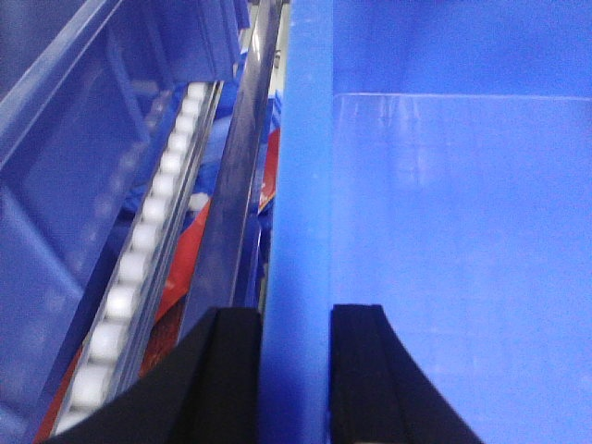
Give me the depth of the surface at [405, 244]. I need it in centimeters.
The surface at [405, 244] sits about 28.4 centimeters away.
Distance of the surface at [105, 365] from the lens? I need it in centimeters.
35.5 centimeters from the camera.
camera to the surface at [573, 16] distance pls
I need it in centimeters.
27.2 centimeters or so.
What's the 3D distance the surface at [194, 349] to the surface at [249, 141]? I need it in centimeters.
They're about 34.7 centimeters apart.
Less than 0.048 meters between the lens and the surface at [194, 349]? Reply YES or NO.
NO
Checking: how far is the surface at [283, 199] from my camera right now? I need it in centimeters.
Looks like 13.7 centimeters.
